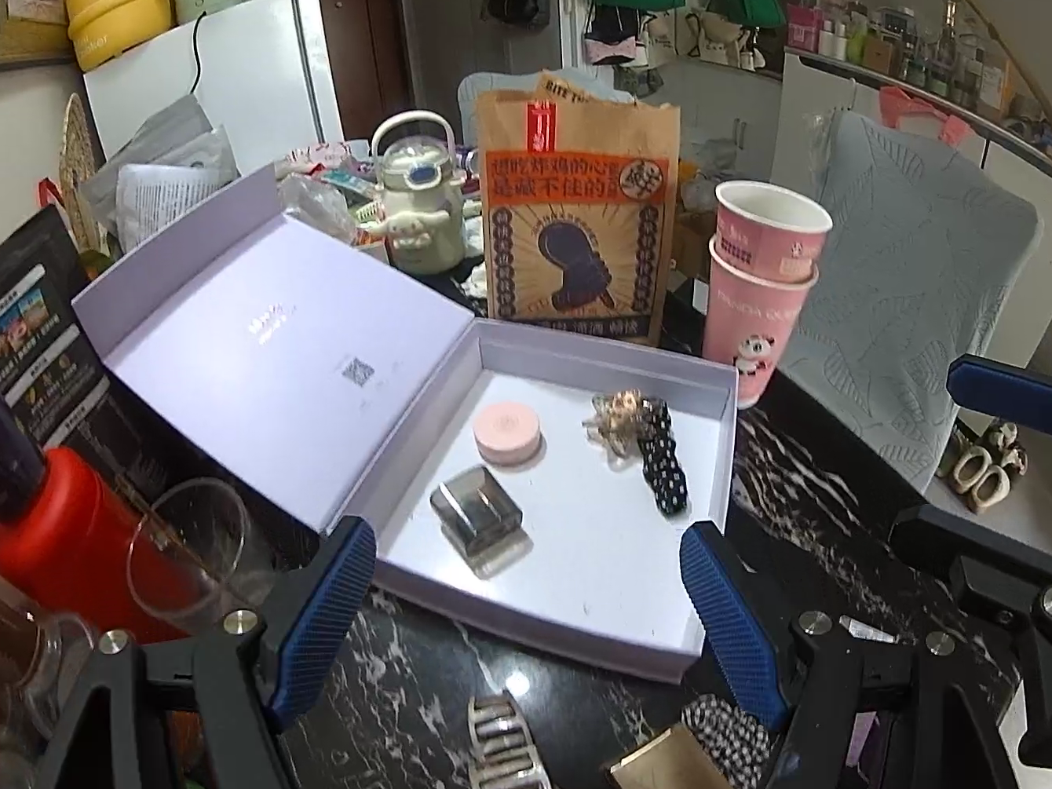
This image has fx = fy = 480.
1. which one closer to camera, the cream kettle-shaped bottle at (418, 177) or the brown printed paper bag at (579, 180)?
The brown printed paper bag, it seems.
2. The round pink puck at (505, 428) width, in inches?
Close to 1.9 in.
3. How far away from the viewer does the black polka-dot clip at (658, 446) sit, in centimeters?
32.9 cm from the camera.
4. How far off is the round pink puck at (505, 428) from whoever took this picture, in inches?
The round pink puck at (505, 428) sits about 14.0 in away.
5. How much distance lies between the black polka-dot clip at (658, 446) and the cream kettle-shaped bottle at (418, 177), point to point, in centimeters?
My estimate is 36.8 cm.
